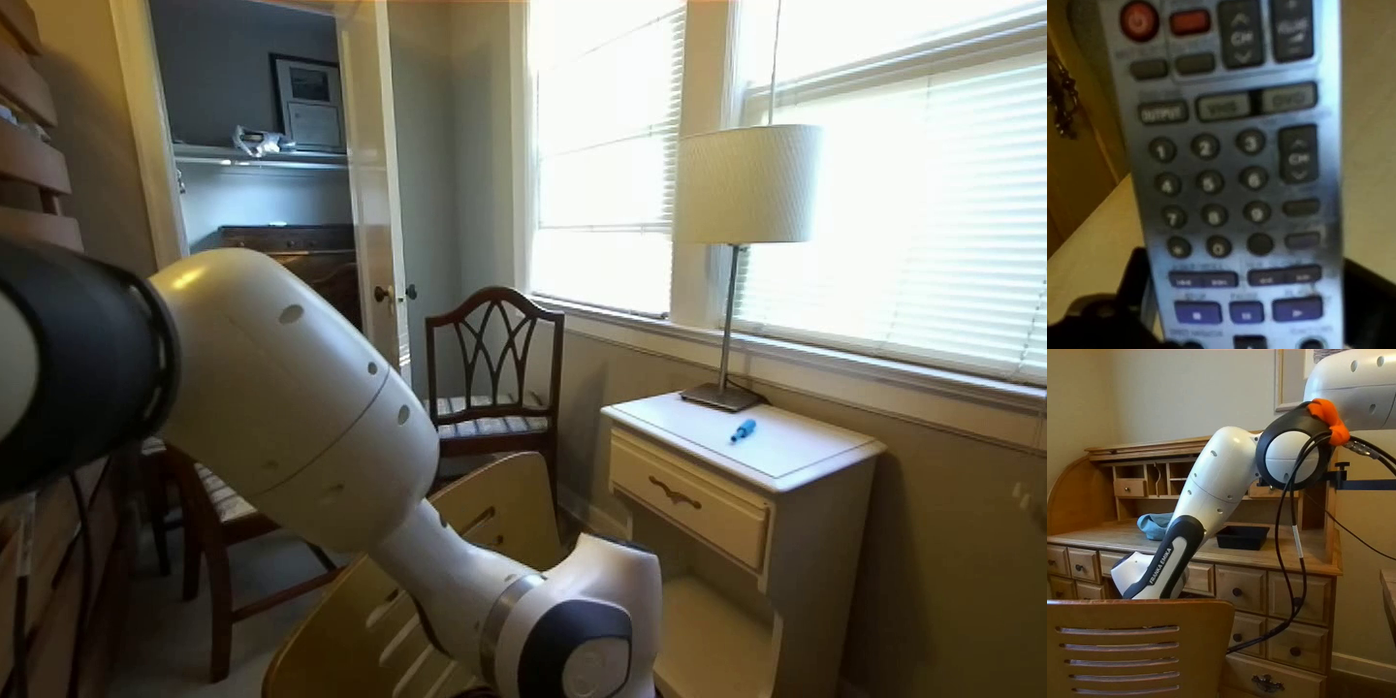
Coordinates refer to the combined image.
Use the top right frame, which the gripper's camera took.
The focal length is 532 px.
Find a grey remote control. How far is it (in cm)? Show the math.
Pixel: (1229, 181)
Edges: (1131, 170), (1341, 167)
Span in pixels = sqrt((1341 - 1131)**2 + (170 - 167)**2) = 210 px
True span ~ 5.1 cm
Depth = focal length * true span / span in pixels = 532 * 5.1 / 210 = 12.9 cm
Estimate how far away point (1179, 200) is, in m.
0.136
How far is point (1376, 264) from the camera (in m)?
0.234
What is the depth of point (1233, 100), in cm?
12.3
